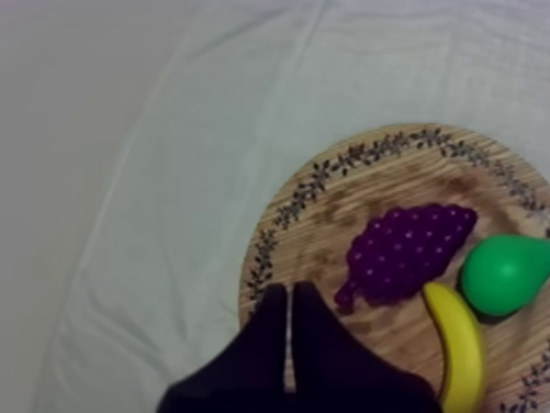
closer one (pixel (x=367, y=116), pixel (x=65, y=212)): pixel (x=367, y=116)
closer one (pixel (x=472, y=230), pixel (x=197, y=211)): pixel (x=472, y=230)
camera-to-pixel (x=29, y=75) distance (inches): 16.3
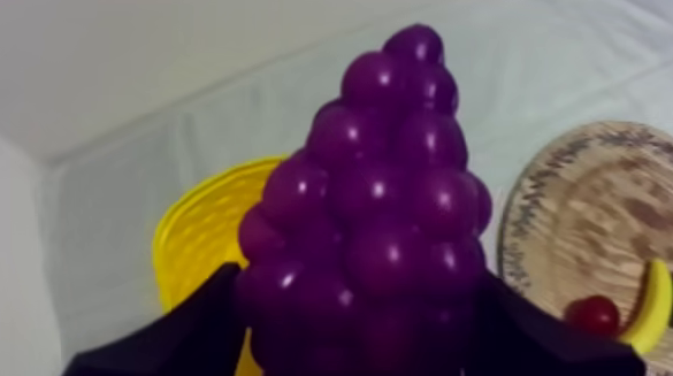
closer one (pixel (x=7, y=140), pixel (x=90, y=39)): pixel (x=90, y=39)
camera-to-pixel (x=78, y=233) distance (inches): 20.9
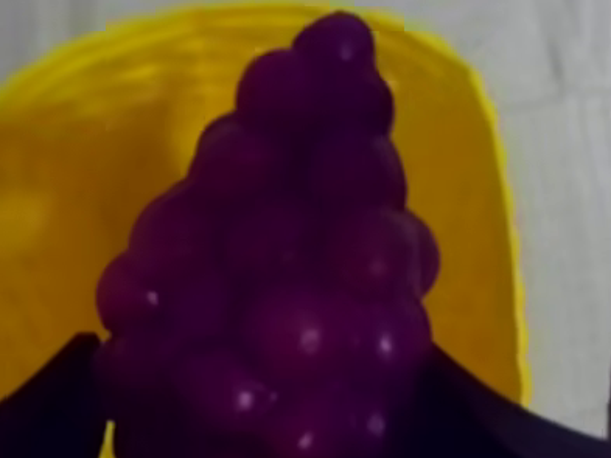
closer one (pixel (x=64, y=219), pixel (x=450, y=107)): pixel (x=450, y=107)
camera-to-pixel (x=529, y=138) distance (inches): 12.2
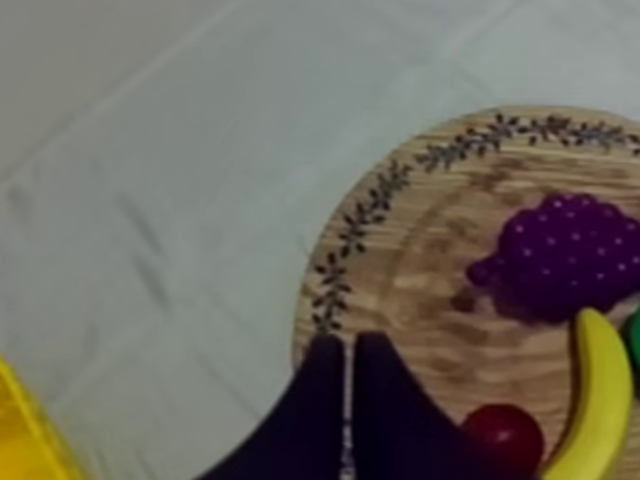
closer one (pixel (x=579, y=253), pixel (x=219, y=325)): pixel (x=579, y=253)
camera-to-pixel (x=258, y=16) distance (inches): 23.7
